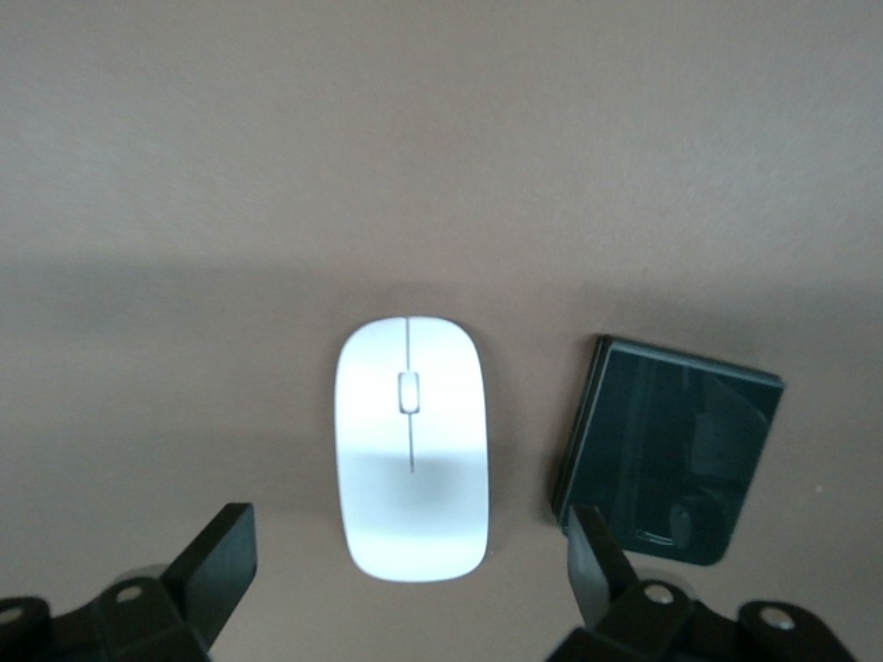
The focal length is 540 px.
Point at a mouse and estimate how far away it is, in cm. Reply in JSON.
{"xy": [409, 382], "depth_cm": 19.8}
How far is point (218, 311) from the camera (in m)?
0.211
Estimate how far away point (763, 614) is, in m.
0.100
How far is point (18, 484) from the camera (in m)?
0.224
